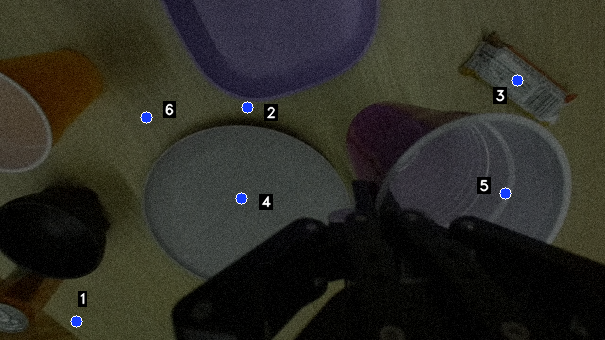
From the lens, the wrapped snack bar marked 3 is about 13.6 inches away.
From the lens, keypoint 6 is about 15.4 inches away.
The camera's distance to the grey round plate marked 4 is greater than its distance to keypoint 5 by 10.2 inches.
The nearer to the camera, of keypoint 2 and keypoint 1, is keypoint 2.
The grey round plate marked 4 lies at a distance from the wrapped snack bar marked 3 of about 13.3 inches.
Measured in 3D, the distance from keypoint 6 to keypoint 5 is 14.2 inches.
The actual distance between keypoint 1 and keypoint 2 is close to 19.3 inches.
